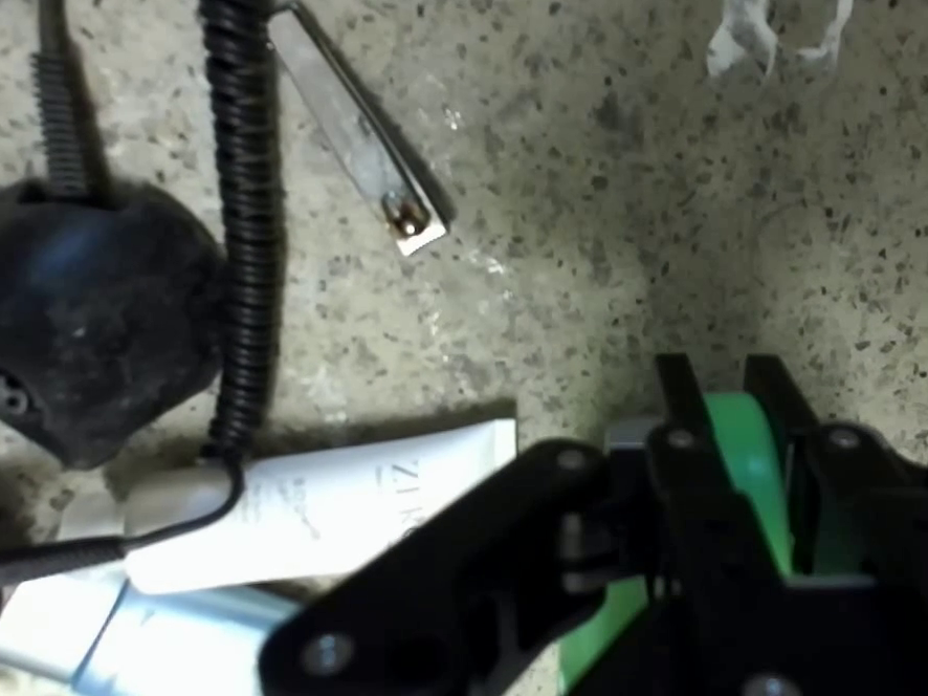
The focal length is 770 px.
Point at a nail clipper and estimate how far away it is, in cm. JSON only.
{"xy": [354, 129], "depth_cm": 16.7}
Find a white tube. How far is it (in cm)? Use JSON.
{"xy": [370, 501], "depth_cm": 19.3}
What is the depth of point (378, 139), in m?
0.169
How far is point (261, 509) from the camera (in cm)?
18.8
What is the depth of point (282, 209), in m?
0.183
